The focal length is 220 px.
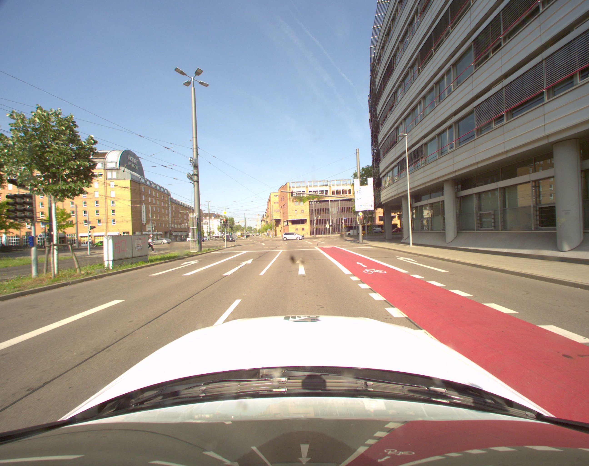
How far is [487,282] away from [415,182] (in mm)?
12400

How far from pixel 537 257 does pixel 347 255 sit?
26.2 ft

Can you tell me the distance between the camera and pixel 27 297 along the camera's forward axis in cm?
559

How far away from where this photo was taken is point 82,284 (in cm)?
708

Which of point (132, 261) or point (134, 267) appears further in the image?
point (132, 261)

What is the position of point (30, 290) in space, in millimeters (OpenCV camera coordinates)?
(-7111, 1537, 5836)

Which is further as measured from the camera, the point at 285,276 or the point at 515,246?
the point at 515,246

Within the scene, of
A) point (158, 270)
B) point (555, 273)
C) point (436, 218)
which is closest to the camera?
point (555, 273)

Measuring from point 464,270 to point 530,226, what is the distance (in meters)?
5.25

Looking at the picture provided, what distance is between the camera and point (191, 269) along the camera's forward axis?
9.54 m

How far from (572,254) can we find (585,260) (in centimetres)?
38

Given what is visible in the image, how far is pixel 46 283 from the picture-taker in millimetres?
6960

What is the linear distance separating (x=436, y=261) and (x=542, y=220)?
20.3 ft

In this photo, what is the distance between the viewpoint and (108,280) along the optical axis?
7.60 m

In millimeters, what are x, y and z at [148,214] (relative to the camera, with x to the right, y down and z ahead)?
(-52218, -6008, 76377)

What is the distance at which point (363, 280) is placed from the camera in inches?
263

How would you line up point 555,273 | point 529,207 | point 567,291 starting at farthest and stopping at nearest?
point 529,207 → point 555,273 → point 567,291

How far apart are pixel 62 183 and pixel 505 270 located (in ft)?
50.6

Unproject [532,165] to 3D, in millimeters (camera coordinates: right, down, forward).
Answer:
(10212, -2843, 9629)

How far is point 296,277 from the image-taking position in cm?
741

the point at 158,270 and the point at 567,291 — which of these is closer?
the point at 567,291

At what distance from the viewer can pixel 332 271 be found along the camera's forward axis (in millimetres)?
8412

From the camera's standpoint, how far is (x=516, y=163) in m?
10.4
